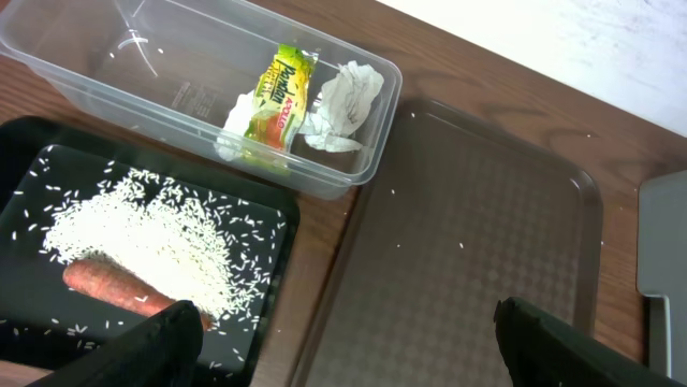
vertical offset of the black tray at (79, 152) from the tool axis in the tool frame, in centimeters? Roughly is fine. 4 down
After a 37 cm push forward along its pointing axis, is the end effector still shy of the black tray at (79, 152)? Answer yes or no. no
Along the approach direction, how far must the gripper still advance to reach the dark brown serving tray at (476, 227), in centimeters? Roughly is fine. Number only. 28
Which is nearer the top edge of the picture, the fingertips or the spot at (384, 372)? the fingertips
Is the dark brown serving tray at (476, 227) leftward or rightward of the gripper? right
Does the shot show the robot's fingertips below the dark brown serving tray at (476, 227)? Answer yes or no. yes
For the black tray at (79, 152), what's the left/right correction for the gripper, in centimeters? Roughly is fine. 27 to the left
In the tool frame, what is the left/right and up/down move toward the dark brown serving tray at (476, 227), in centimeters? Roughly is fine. 15 to the right / 14 down
